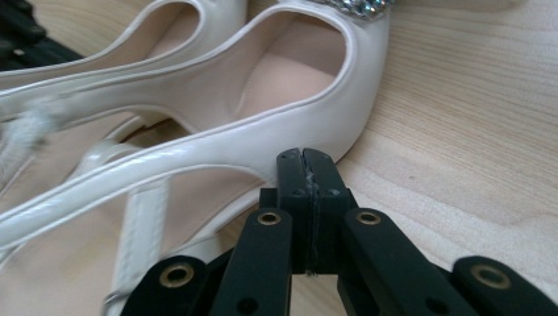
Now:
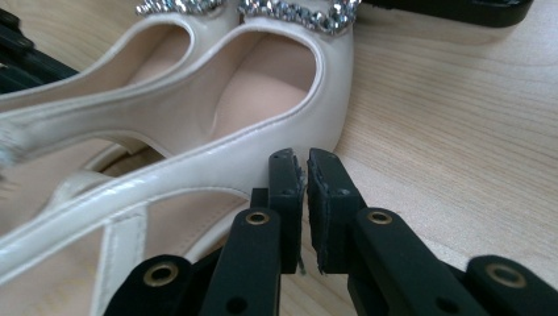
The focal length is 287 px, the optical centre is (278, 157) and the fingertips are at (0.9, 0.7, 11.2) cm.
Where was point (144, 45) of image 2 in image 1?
[158, 24]
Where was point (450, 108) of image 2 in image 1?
[465, 76]
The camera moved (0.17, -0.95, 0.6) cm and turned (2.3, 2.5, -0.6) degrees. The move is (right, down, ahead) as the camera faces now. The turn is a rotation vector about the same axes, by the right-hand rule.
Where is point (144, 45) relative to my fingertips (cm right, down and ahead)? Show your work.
In image 1: (158, 24)
Lens distortion: small
Without the rotation = (158, 24) rotated by (-2.3, -2.5, 0.6) degrees = (147, 34)
Disparity in y = 34 - 45 = -11 px
Pixels from centre = 34 - 157 = -123 px
Depth = (focal length * move down - pixels from centre * move ahead) / disparity = (287 * (-0.95) - (-123) * 0.6) / (-11) = (-272.65 - (-73.8)) / (-11) = -198.85 / (-11) = 18.1 cm
Right of the camera = (x - centre x) * depth / focal length = (144 - 278) * 18.1 / 287 = -8.5 cm
Down from the camera = (y - centre y) * depth / focal length = (45 - 157) * 18.1 / 287 = -7.1 cm
From the fingertips = (right, down, depth) - fingertips = (-8.5, -7.1, 18.1) - (0.9, 0.7, 11.2) = (-9.4, -7.8, 6.9) cm
Between the fingers? no
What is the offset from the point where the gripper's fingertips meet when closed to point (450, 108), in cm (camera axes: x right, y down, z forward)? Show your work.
In image 1: (465, 76)
Lens distortion: small
Without the rotation = (465, 76) rotated by (-2.3, -2.5, 0.6) degrees = (447, 92)
Disparity in y = 92 - 108 = -16 px
Pixels from centre = 92 - 157 = -65 px
Depth = (focal length * move down - pixels from centre * move ahead) / disparity = (287 * (-0.95) - (-65) * 0.6) / (-16) = (-272.65 - (-39)) / (-16) = -233.65 / (-16) = 14.6 cm
Right of the camera ~ 8.9 cm
Down from the camera ~ -2.5 cm
From the fingertips = (right, down, depth) - fingertips = (8.9, -2.5, 14.6) - (0.9, 0.7, 11.2) = (8.0, -3.2, 3.4) cm
Between the fingers? no
